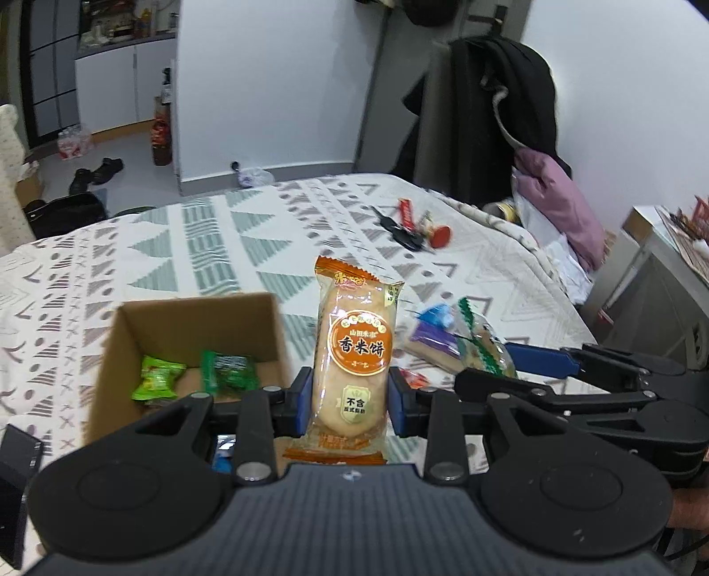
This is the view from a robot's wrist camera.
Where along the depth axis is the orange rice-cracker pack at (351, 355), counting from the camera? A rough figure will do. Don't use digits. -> One hundred forty-eight millimetres.
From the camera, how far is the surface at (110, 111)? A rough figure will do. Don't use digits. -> One thousand seven hundred one millimetres.
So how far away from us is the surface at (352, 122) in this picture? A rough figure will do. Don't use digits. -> One thousand five hundred sixty-one millimetres.
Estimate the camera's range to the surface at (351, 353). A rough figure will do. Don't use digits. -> One hundred forty-nine millimetres.
